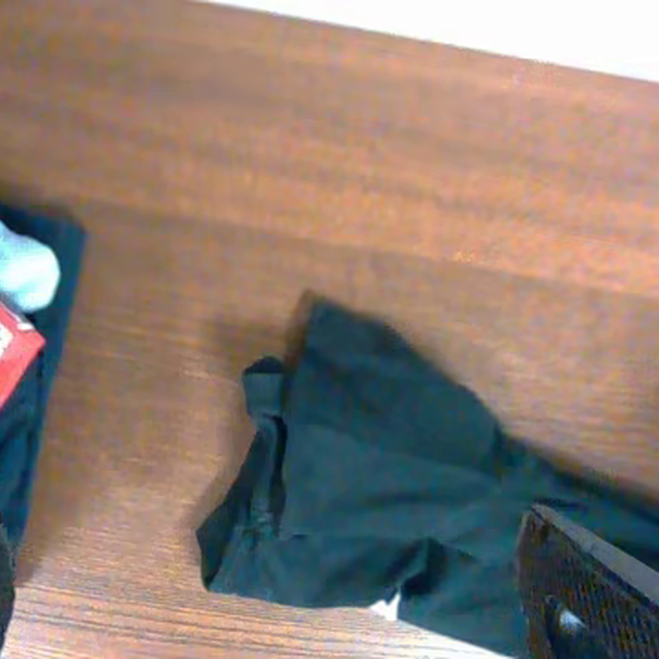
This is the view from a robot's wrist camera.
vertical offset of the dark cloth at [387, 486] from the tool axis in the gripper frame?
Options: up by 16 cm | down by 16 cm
down by 16 cm

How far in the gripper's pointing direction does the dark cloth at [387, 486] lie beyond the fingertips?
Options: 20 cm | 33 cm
20 cm

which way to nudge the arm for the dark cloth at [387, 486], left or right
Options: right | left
right

